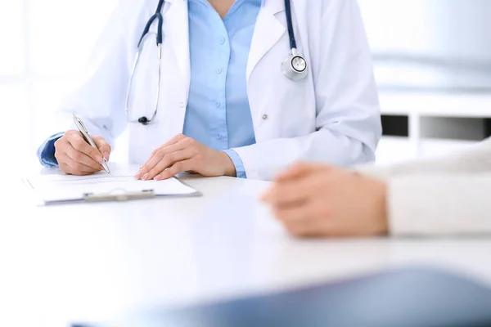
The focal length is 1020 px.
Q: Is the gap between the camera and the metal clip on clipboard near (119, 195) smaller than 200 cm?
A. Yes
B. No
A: A
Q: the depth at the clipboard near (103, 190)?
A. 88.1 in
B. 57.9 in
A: B
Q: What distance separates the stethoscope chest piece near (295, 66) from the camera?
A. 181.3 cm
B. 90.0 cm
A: A
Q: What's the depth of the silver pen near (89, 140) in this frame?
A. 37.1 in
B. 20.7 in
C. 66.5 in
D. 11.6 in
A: C
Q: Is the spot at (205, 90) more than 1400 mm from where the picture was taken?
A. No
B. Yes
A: B
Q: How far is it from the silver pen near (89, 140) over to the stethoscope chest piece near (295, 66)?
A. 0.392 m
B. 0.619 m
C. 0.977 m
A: A
